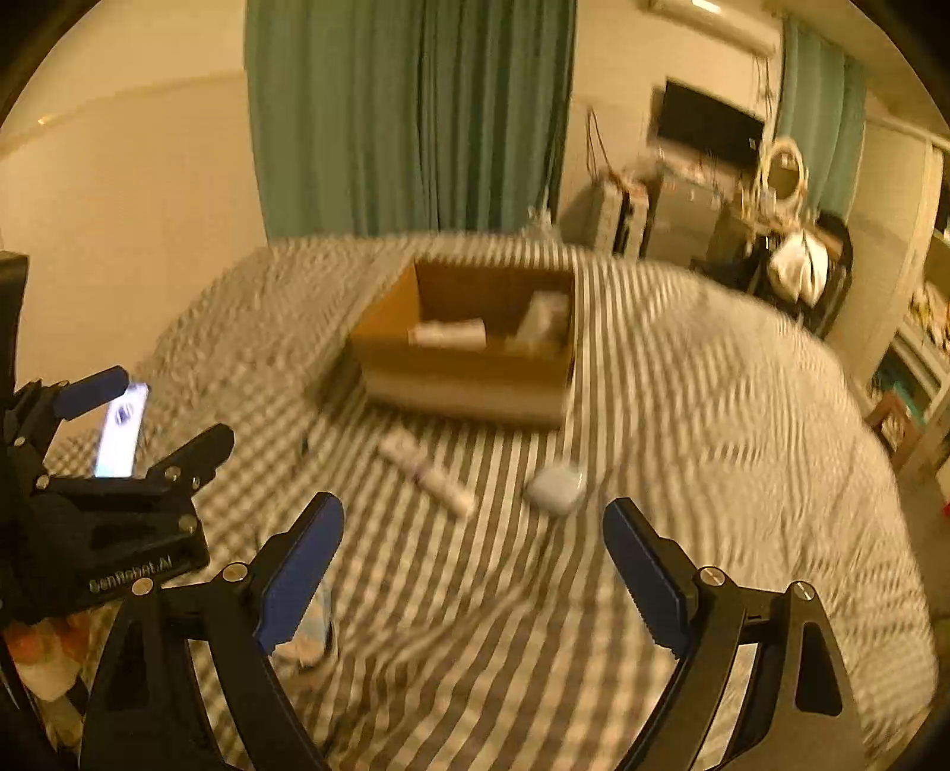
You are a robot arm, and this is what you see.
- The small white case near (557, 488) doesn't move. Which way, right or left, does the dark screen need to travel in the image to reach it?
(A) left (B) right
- A
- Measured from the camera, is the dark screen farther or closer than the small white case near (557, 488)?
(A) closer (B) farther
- B
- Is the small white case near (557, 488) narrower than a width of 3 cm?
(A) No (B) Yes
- A
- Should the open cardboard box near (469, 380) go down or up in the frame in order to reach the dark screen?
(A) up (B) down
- A
